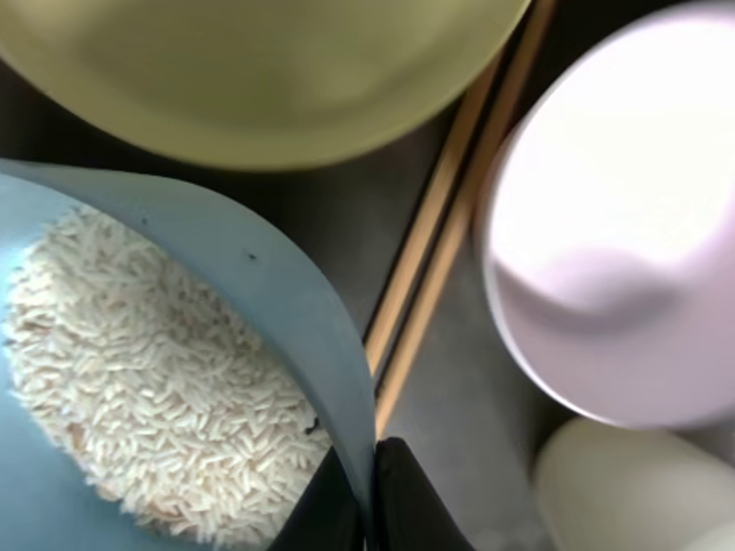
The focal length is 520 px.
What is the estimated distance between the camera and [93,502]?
130 mm

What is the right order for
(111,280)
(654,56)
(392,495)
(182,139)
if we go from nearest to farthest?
(392,495) → (111,280) → (654,56) → (182,139)

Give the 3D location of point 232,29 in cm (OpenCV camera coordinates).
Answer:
(-4.3, -7.8, 16.5)

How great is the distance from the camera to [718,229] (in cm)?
18.4

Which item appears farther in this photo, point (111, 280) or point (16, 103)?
point (16, 103)

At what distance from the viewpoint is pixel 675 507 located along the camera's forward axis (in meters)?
0.146

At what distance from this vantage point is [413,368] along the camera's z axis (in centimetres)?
19.7

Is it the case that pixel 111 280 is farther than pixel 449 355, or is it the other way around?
pixel 449 355

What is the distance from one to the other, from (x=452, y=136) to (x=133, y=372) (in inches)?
4.89

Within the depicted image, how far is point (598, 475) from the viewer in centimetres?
17.5

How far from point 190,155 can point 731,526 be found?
18.4 centimetres

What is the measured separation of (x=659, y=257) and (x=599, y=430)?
68 millimetres

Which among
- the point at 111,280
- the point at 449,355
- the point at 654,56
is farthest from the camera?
the point at 449,355

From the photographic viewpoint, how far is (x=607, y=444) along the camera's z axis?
0.183 metres

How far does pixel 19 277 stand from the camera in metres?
0.121

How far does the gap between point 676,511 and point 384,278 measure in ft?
0.371

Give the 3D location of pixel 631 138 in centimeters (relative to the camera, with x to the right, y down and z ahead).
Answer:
(8.9, -4.6, 17.5)

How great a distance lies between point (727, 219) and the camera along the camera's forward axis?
0.597 feet

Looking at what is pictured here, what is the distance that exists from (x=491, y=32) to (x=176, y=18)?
9.8 centimetres

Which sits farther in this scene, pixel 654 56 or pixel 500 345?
pixel 500 345

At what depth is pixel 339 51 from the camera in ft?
0.559

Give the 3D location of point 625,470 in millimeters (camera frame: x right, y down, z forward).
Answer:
(84, 64, 168)

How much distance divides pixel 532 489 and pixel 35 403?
184mm
